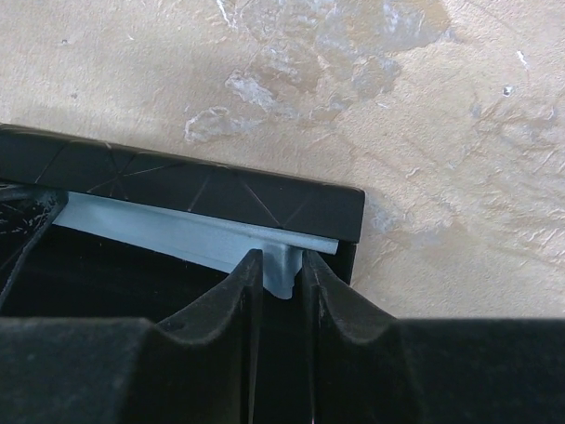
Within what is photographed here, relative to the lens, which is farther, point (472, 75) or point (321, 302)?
point (472, 75)

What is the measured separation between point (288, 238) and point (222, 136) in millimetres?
55

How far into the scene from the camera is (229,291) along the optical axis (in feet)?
0.320

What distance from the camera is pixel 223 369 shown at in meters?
0.062

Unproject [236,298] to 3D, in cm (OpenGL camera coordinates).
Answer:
(-1.2, -2.2, -9.2)

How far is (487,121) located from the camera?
147 mm

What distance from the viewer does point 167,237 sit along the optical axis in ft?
0.507

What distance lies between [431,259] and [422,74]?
0.253 feet

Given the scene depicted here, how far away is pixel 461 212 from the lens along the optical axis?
0.502 ft

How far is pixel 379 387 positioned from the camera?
45 millimetres

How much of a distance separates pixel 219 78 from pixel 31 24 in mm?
85

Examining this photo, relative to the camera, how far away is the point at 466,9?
0.141 metres

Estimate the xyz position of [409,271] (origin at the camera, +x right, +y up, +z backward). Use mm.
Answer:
(56, -26, -159)

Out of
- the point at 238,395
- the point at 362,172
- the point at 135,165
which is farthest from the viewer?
the point at 362,172

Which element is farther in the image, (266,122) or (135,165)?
(266,122)

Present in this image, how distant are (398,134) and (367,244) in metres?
0.048

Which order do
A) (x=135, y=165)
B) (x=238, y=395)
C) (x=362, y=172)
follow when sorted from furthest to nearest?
(x=362, y=172)
(x=135, y=165)
(x=238, y=395)

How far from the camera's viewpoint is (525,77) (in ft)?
0.469

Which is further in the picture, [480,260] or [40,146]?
[480,260]

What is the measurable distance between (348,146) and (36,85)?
0.456 ft

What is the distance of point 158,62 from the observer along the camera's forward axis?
155 mm

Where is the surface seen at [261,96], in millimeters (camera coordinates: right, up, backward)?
(-9, 48, -153)

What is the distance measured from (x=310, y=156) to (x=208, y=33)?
0.066 m
